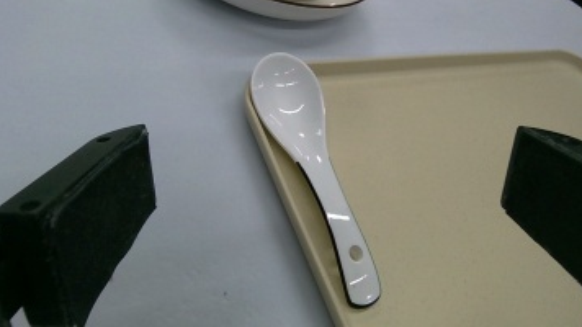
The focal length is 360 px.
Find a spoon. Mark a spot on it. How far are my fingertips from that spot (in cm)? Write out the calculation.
Where the fingertips would meet: at (323, 151), depth: about 11.2 cm
Spoon: at (309, 144), depth: about 18.5 cm
Ahead = object depth - fingertip depth = 18.5 - 11.2 = 7.3 cm
Right of the fingertips: about 0.0 cm
Down from the fingertips: about 0.1 cm
Distance = sqrt(ahead^2 + right^2 + down^2) = sqrt(7.3^2 + 0.0^2 + 0.1^2) = 7.3 cm
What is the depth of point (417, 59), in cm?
26.7
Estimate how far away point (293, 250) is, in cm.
15.9
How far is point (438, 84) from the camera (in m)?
0.27
